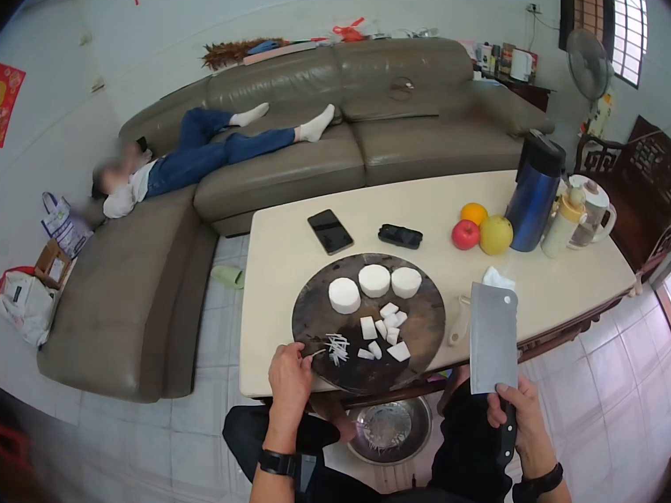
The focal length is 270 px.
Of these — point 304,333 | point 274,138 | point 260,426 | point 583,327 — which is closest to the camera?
point 260,426

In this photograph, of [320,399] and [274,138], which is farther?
[274,138]

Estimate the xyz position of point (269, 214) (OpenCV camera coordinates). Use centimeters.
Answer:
(-20.8, -11.7, 83.3)

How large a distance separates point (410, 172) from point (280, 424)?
1079 mm

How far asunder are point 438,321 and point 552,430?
0.784 meters

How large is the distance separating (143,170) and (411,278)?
1.619 meters

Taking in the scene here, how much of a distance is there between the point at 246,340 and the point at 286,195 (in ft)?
2.284

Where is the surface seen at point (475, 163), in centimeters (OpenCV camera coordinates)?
(63.7, -41.3, 108.1)

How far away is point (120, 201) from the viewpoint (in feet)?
3.992

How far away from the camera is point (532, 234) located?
0.565m

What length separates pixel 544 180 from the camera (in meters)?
0.471

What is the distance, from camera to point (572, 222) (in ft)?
1.508

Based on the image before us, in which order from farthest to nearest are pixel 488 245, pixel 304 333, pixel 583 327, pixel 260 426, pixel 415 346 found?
1. pixel 583 327
2. pixel 488 245
3. pixel 304 333
4. pixel 415 346
5. pixel 260 426

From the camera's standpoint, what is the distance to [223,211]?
3.739 feet

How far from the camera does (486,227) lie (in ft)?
1.951

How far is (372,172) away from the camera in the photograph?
1.139 metres

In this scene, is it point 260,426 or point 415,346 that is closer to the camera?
point 260,426

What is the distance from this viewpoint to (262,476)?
28.3cm

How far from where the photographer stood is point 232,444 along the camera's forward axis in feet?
1.141

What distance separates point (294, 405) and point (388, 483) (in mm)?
657

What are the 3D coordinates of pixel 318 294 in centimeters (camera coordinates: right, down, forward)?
(-3.6, 9.3, 57.4)

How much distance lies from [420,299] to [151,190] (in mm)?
1455

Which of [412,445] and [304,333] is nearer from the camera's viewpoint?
[304,333]
